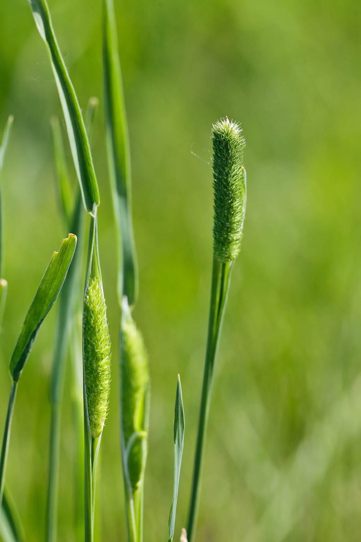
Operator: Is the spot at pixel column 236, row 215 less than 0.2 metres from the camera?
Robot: No
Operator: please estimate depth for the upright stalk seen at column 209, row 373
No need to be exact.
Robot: Approximately 0.27 metres
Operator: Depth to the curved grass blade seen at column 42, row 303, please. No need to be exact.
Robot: Approximately 0.25 metres
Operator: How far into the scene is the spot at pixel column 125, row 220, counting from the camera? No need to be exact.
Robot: Approximately 0.31 metres
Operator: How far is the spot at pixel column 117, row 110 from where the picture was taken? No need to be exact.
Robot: Approximately 0.30 metres
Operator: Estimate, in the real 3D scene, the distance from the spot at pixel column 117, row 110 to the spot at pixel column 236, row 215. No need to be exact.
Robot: Approximately 0.07 metres
